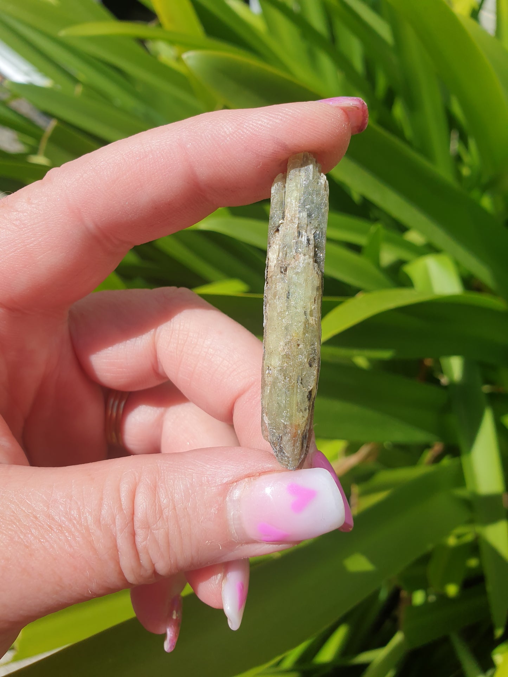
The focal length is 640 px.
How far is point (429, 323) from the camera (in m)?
0.15
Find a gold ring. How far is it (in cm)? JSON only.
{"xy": [115, 416], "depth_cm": 14.4}
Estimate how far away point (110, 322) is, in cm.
13.4
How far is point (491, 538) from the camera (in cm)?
14.0
